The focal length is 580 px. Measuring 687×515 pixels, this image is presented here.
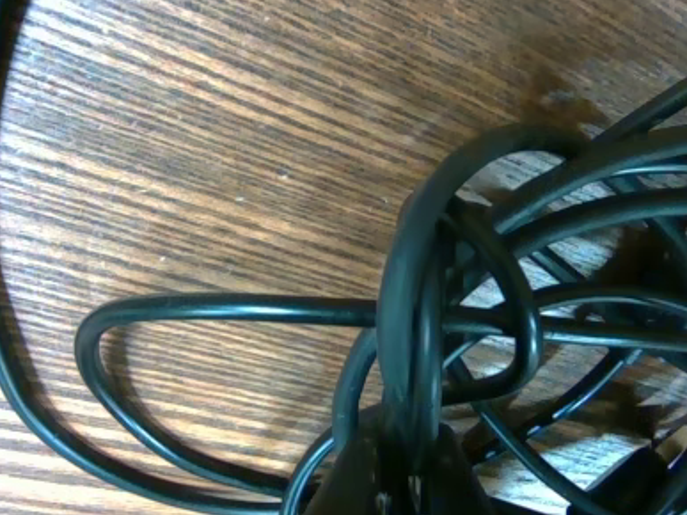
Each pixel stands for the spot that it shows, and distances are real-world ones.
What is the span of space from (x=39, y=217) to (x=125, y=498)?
6.5 cm

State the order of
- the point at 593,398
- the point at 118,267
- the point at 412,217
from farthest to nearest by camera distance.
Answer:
the point at 593,398 → the point at 118,267 → the point at 412,217

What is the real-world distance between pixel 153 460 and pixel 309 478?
0.103 feet

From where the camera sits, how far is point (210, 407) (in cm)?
11.4

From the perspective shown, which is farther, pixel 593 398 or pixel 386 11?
pixel 593 398

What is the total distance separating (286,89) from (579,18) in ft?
0.145

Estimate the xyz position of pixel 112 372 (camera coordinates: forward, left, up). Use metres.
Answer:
(0.108, 0.041, -0.020)

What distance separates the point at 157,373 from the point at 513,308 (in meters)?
0.067

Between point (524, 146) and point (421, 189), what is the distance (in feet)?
0.057

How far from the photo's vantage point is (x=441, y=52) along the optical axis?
0.082 metres

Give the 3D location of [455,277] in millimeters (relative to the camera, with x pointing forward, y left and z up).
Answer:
(87, -17, -3)

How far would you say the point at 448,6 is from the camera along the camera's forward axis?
7.9 centimetres

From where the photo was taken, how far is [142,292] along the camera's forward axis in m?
0.100

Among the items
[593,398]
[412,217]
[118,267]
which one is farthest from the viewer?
[593,398]

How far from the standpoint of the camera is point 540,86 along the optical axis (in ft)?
0.280

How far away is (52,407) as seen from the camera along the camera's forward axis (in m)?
0.111

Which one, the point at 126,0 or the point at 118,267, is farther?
the point at 118,267

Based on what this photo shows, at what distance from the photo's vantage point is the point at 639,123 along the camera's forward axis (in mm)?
83

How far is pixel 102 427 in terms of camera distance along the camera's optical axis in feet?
0.375

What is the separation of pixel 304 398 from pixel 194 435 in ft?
0.076

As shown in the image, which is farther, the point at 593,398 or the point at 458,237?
the point at 593,398

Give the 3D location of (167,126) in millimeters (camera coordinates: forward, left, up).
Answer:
(85, 25, 19)

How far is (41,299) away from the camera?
9.9 cm
